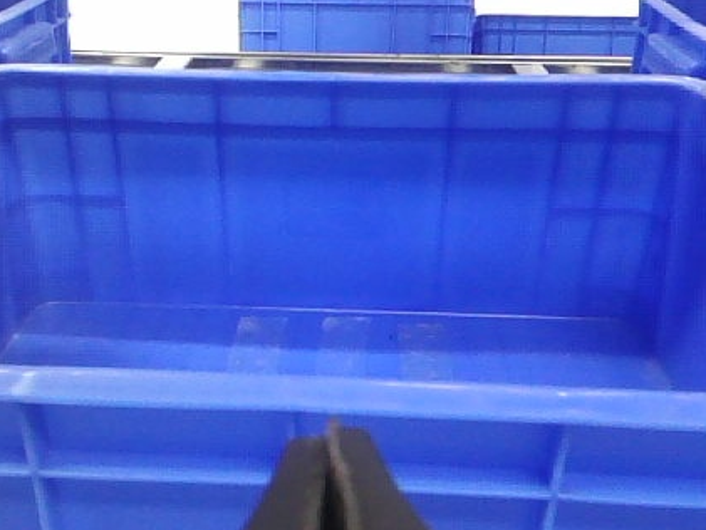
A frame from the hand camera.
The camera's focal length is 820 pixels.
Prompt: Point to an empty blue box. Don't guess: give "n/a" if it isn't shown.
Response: x=317, y=391

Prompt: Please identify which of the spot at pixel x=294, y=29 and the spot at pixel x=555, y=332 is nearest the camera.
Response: spot at pixel x=555, y=332

